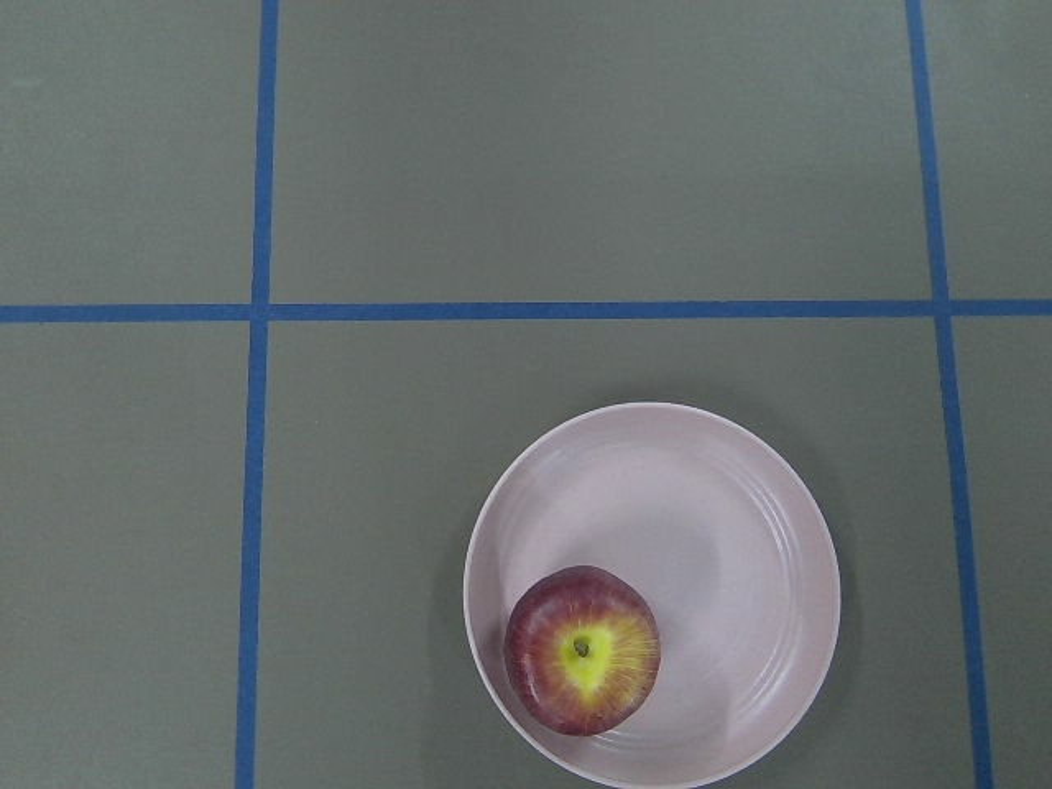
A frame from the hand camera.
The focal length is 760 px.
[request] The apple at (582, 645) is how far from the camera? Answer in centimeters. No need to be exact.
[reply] Around 36 centimetres
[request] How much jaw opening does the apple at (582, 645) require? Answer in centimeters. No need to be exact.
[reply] Around 7 centimetres
